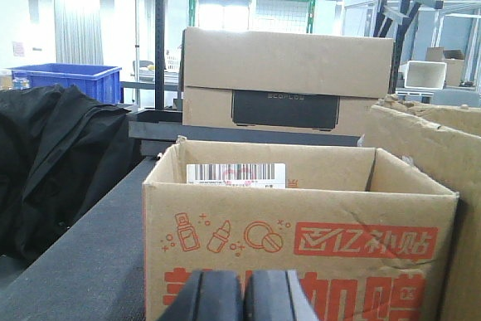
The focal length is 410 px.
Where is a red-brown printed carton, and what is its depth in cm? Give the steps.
Position in the image: (355, 219)
Endpoints: (145, 223), (441, 284)
Apparent span = √((441 − 145)² + (284 − 223)²) = 302 px
Physical span ≈ 18.8 cm
Depth = focal length × physical span ÷ apparent span = 410 × 18.8 ÷ 302 = 25.5 cm
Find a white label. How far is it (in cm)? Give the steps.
Position in the image: (233, 174)
Endpoints: (187, 175), (284, 175)
Apparent span = 284 − 187 = 97 px
Physical span ≈ 8.9 cm
Depth = focal length × physical span ÷ apparent span = 410 × 8.9 ÷ 97 = 37.6 cm
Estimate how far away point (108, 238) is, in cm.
50.6
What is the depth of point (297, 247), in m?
0.25
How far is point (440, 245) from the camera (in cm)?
25.1
